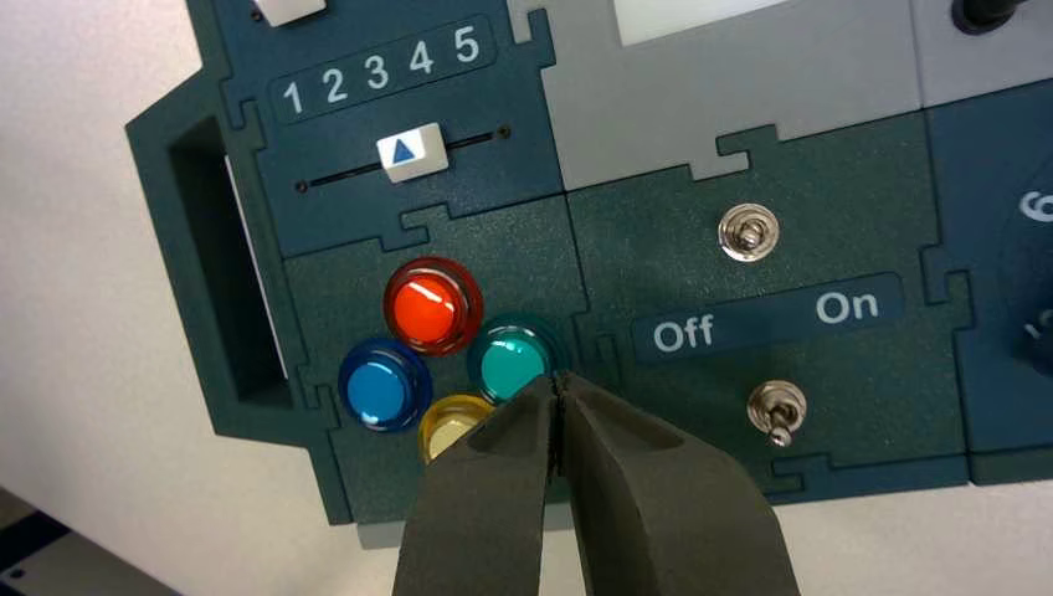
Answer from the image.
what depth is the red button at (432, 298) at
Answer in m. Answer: 0.164 metres.
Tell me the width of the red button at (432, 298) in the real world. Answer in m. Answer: I'd put it at 0.031 metres.
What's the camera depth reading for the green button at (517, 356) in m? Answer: Looks like 0.162 metres.
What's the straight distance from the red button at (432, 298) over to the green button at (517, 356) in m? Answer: Looks like 0.032 metres.
